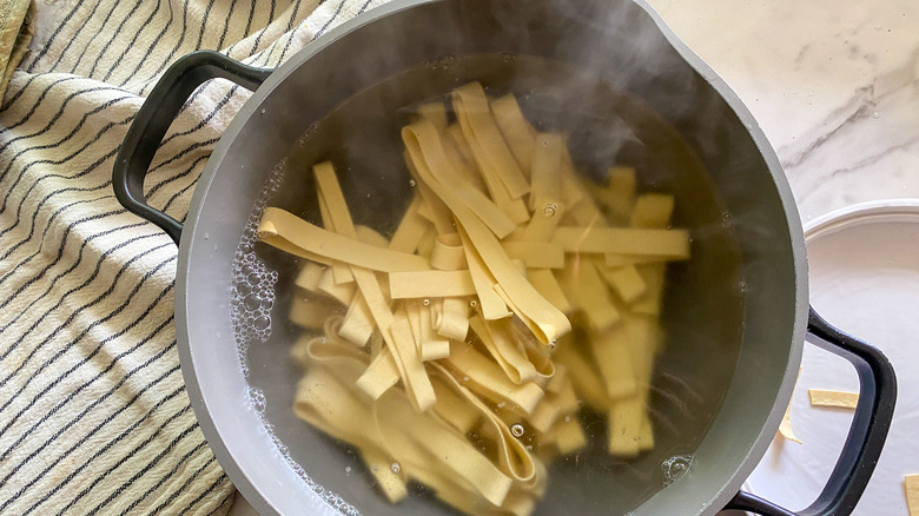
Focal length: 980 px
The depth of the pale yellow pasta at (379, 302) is 431 mm.
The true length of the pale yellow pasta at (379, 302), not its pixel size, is 115 mm.
